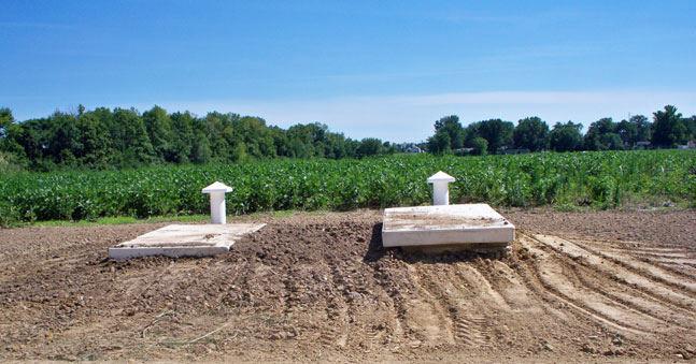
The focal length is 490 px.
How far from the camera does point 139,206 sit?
1323 cm

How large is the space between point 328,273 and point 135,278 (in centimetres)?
216

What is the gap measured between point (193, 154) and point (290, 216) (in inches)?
2051

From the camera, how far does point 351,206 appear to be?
41.1ft

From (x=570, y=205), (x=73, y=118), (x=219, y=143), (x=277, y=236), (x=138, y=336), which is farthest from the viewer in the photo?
(x=219, y=143)

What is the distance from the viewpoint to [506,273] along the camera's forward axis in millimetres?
5172

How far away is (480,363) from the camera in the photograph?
11.3 ft

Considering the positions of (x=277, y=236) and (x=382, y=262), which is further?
(x=277, y=236)

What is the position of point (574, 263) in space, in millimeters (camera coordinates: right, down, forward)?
(2551, 919, 5480)

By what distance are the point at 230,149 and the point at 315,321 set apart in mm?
64046

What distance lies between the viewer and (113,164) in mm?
51938

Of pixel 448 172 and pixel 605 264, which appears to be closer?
pixel 605 264

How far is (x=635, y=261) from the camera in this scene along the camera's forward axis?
5.61m

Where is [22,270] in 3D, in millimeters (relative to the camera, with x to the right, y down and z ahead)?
(-4220, 1142, 6312)

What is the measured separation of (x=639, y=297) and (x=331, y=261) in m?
3.10

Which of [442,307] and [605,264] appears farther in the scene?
[605,264]

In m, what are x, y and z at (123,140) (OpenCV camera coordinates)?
(-26.41, -4.93, 57.28)

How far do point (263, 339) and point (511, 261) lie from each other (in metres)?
2.98

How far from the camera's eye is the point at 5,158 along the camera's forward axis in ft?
136

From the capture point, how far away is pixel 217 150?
214 feet

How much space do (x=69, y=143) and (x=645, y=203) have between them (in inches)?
2112

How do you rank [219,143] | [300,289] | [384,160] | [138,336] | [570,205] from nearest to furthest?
[138,336] → [300,289] → [570,205] → [384,160] → [219,143]

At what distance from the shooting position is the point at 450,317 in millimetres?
4242
